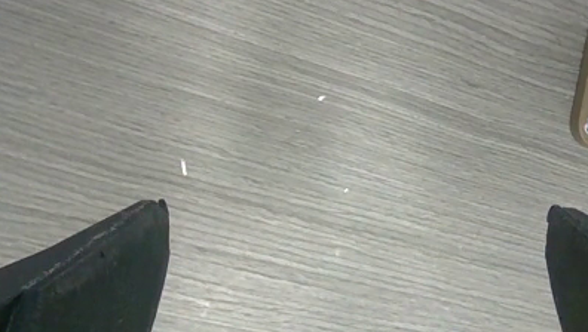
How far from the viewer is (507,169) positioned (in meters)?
0.321

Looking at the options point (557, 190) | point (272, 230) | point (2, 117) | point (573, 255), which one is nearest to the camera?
point (573, 255)

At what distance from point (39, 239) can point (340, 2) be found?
16.8 centimetres

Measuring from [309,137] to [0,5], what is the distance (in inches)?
5.50

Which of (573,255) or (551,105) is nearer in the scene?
(573,255)

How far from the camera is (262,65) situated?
0.962 feet

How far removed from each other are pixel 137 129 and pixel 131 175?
0.80 inches

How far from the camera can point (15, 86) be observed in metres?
0.277

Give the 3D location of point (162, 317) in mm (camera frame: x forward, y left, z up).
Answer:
(299, 58, -68)

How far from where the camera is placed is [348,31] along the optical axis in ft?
0.977

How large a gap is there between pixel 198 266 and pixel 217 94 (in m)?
0.078

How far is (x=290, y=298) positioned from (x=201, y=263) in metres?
0.045

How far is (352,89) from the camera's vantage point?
30.2 centimetres

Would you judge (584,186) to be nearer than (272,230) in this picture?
No

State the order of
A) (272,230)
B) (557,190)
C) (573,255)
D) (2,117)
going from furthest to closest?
(557,190) > (272,230) > (2,117) > (573,255)

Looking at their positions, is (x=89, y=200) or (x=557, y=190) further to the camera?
(x=557, y=190)

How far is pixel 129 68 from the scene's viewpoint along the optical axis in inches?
11.16

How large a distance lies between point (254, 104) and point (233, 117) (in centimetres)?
1.1

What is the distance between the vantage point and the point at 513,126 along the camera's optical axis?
1.046 feet

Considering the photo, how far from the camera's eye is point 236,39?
29.0 cm

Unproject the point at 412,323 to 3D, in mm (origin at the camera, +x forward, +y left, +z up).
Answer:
(322, -60, -80)

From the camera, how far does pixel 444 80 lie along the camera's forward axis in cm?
30.9

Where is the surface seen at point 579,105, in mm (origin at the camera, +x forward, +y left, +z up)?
(317, -149, 31)
